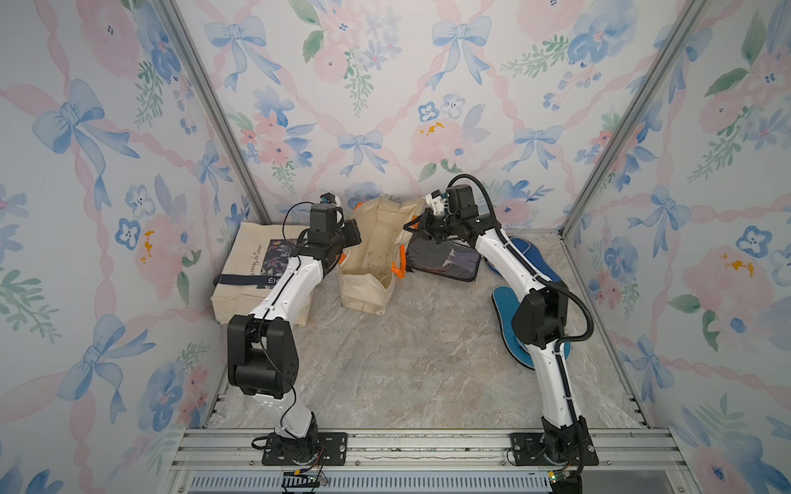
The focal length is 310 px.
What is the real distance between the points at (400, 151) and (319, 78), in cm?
31.2
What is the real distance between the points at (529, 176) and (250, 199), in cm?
99.3
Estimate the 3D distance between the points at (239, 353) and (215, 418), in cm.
50.7
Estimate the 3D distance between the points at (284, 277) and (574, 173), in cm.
101.2
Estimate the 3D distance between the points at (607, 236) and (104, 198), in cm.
130.8
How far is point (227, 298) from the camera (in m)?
0.84
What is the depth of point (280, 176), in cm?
107.6
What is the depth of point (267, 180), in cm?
107.9
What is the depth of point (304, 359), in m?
0.91
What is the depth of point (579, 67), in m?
0.82
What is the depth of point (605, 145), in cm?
97.8
